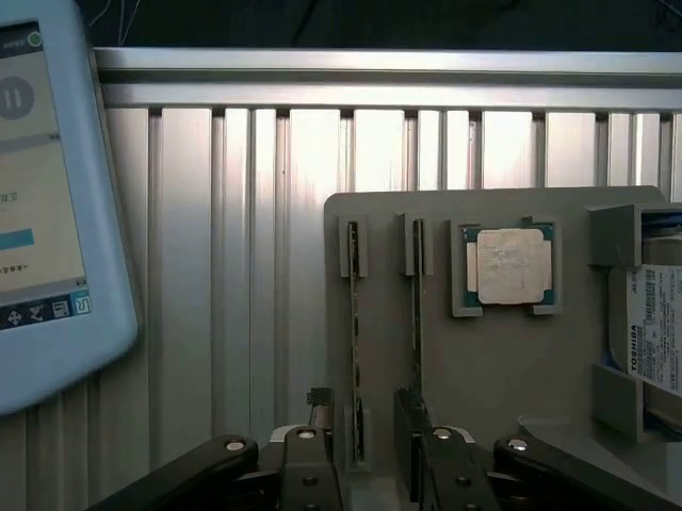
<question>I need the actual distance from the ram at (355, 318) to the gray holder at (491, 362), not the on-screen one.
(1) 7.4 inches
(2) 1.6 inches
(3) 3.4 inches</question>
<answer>3</answer>
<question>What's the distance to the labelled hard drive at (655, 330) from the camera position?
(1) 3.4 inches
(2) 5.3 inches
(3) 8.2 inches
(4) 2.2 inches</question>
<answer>3</answer>
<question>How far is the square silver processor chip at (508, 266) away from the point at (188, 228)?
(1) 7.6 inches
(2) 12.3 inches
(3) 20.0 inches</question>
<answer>1</answer>
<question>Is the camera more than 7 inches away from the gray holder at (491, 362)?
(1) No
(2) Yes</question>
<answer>2</answer>
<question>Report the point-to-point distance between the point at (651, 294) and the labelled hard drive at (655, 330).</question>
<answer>0.7 inches</answer>
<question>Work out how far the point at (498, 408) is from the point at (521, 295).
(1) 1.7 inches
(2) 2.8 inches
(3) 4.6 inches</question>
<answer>2</answer>
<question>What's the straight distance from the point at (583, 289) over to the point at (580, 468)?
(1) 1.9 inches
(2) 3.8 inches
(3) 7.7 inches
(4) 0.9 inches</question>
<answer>3</answer>
